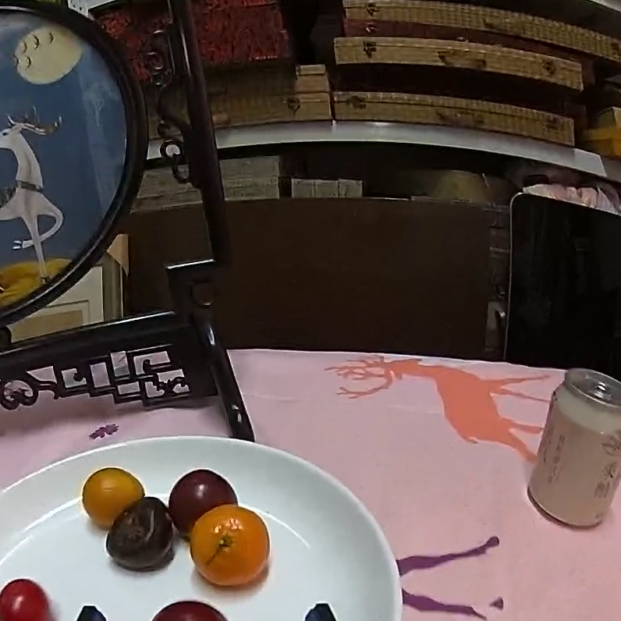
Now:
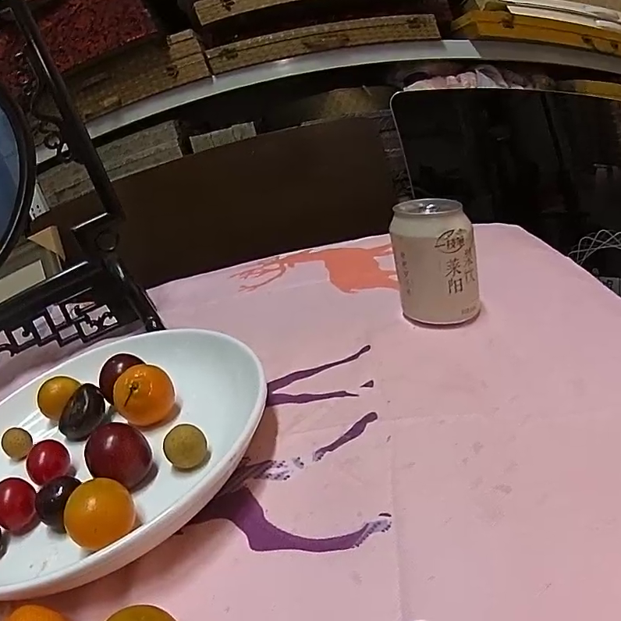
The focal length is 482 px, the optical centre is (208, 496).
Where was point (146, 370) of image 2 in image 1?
[240, 517]
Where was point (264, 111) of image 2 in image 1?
[374, 172]
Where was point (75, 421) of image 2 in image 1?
[131, 549]
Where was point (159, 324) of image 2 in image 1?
[245, 418]
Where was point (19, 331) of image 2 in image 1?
[70, 372]
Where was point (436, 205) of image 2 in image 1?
[606, 387]
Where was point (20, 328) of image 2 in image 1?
[73, 368]
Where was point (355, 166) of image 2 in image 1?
[455, 257]
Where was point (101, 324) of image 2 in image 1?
[169, 389]
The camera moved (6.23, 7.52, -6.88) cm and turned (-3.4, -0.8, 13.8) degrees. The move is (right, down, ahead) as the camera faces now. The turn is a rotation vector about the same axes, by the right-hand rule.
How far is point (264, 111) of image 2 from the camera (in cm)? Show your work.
Match in image 1: (374, 172)
Lens distortion: too large to triangulate
Depth by eye ≈ 85.8 cm
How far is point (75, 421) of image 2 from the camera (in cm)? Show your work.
Match in image 1: (131, 549)
Lens distortion: small
Corrected for the turn = (131, 549) rotated by (3.4, 0.8, -13.8) degrees = (150, 536)
Disparity in y = 536 − 421 = 115 px
Pixels from centre = 536 − 496 = 40 px
Depth = (focal length × move down − pixels from centre × move ahead) ÷ disparity = (482 × 7.52 − 40 × (-6.88)) ÷ 115 = (3624.64 − (-275.2)) ÷ 115 = 3899.84 ÷ 115 = 33.9 cm
